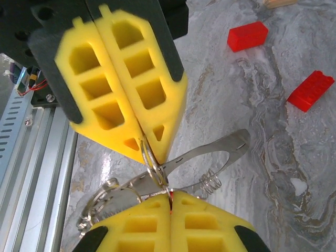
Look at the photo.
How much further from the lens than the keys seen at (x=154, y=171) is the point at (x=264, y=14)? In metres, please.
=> 0.324 m more distance.
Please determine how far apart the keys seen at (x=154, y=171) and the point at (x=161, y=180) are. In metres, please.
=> ~0.005 m
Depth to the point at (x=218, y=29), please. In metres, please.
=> Looks like 0.403 m.
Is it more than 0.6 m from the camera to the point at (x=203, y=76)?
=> no
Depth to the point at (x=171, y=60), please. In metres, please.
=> 0.081 m, roughly.
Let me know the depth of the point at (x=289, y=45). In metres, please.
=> Approximately 0.368 m.
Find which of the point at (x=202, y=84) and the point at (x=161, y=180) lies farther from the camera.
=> The point at (x=202, y=84) lies farther out.
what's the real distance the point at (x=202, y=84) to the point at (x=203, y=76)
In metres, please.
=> Best guess: 0.018 m.
